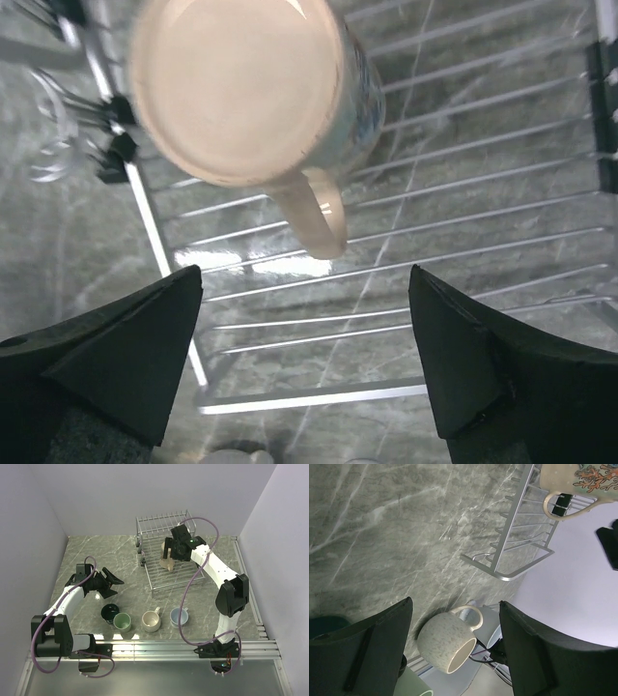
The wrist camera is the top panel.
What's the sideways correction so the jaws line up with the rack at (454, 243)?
Right by 114 mm
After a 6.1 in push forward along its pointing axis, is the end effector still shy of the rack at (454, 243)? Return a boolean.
False
